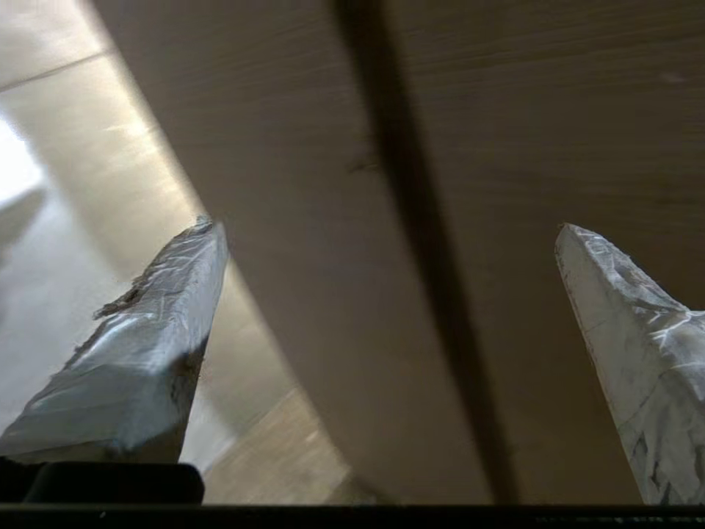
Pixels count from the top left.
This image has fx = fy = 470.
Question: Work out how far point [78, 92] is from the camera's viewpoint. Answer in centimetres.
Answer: It's about 53.7 centimetres away.

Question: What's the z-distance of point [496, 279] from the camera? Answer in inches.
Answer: I'd estimate 8.3 inches.

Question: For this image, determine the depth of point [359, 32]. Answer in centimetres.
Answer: Roughly 18.6 centimetres.

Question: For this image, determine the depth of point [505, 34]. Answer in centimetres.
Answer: Depth: 14.5 centimetres.

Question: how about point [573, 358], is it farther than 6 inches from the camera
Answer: Yes

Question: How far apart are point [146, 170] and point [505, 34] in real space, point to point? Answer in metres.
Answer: It's about 0.546 metres.

